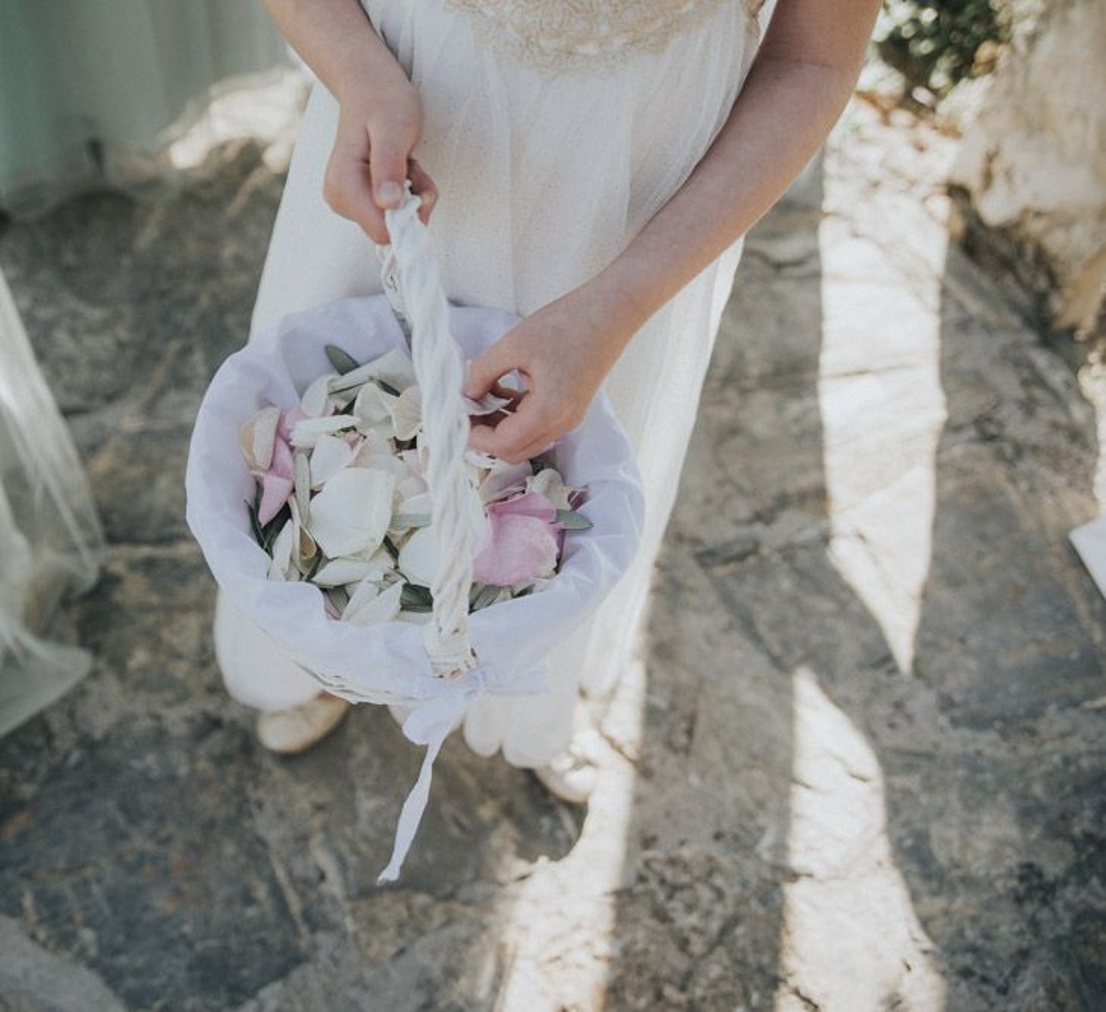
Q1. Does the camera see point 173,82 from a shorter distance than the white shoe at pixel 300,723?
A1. No

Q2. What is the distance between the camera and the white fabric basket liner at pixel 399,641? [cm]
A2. About 97.0 centimetres.

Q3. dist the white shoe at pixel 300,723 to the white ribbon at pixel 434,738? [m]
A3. Looks like 0.537 metres.

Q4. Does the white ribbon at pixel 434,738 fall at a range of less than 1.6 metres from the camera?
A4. Yes

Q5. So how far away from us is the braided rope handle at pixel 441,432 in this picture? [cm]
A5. About 87.5 centimetres.

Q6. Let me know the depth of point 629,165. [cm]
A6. It's about 107.3 centimetres away.

